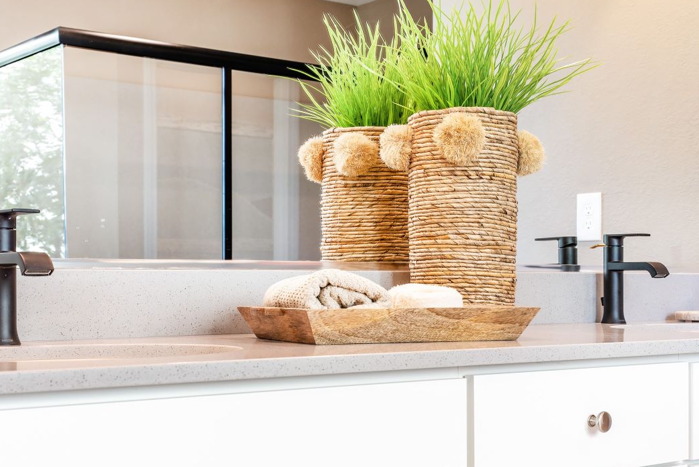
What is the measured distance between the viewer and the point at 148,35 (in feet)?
4.15

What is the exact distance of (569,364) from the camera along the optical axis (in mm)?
1133

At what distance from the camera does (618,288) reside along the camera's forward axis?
1771 millimetres

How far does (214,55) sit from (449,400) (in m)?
0.68

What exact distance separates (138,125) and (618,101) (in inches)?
50.4

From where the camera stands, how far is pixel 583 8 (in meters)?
2.02

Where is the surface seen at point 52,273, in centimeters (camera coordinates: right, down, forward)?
(-44, 6, 120)

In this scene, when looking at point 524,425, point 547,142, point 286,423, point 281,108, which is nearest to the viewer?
point 286,423

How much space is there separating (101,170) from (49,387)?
0.52m

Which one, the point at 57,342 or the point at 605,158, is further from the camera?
the point at 605,158

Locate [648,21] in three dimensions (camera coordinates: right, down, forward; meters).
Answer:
(0.75, -0.53, 2.05)

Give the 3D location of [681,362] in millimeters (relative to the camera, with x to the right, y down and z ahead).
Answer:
(508, 198, 1249)

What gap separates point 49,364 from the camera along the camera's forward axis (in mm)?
1003

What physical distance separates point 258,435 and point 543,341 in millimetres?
508

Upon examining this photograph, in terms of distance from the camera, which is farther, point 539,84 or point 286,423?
point 539,84

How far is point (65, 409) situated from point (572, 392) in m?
0.68

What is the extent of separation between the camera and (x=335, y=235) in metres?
1.52

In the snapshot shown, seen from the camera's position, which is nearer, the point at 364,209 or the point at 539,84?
the point at 364,209

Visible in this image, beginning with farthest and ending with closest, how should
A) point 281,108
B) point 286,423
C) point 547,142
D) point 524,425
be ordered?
1. point 547,142
2. point 281,108
3. point 524,425
4. point 286,423

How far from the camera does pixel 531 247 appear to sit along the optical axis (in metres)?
1.89

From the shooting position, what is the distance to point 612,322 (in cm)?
176

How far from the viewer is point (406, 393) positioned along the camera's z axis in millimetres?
976

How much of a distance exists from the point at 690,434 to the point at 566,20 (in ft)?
3.66
